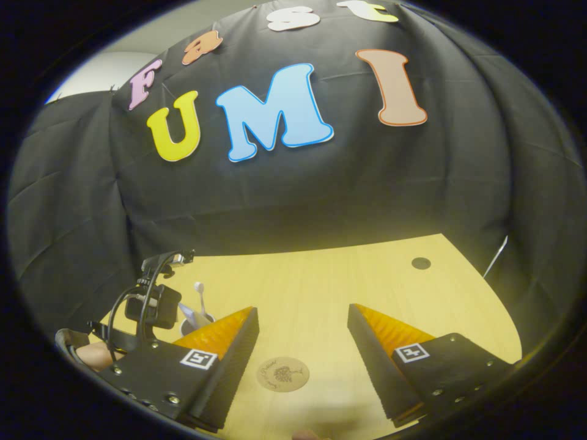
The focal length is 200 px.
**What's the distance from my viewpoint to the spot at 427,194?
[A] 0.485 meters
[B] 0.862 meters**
A

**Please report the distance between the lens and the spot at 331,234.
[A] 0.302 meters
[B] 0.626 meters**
B

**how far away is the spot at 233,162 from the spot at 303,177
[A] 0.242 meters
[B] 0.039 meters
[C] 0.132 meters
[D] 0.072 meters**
A

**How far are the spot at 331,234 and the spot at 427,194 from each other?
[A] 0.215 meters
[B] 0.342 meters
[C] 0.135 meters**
B

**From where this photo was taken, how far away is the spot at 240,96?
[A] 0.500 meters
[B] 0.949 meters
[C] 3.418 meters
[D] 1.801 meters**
A

